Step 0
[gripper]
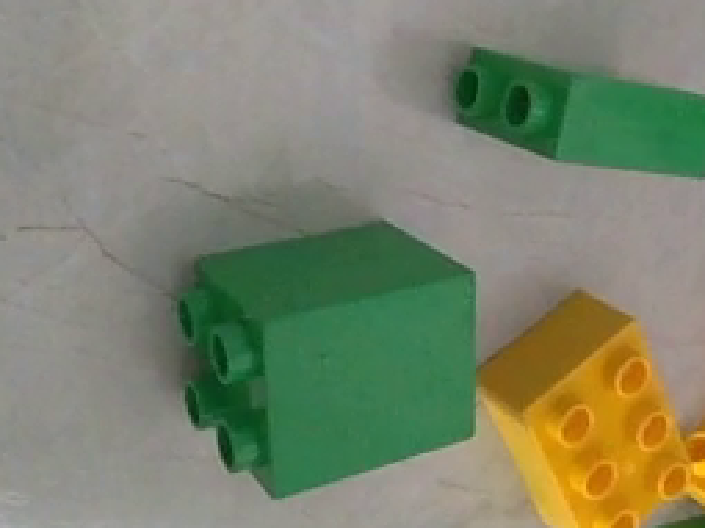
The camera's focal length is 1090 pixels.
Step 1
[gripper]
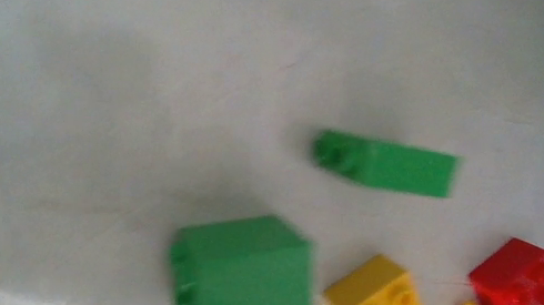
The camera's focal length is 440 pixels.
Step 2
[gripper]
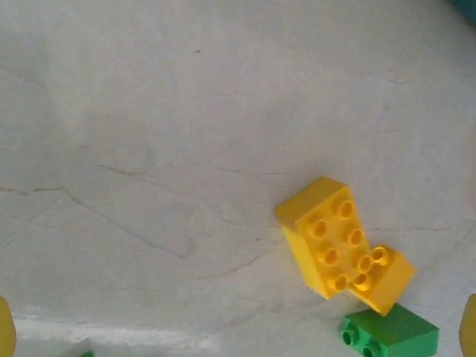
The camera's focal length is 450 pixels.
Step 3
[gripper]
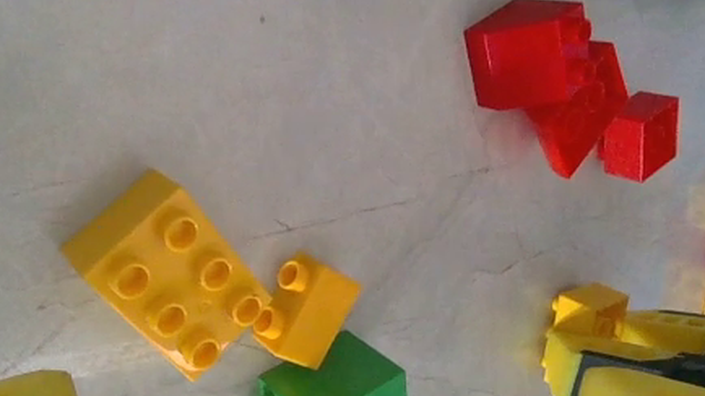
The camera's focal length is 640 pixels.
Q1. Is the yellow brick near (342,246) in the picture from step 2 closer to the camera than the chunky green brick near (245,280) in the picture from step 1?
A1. No

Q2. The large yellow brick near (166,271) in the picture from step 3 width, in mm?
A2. 31mm

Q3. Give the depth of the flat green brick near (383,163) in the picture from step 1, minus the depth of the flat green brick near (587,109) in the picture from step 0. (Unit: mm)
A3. -47mm

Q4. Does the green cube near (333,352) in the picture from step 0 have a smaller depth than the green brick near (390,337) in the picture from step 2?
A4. Yes

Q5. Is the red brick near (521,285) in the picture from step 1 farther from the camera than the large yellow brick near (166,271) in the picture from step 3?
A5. Yes

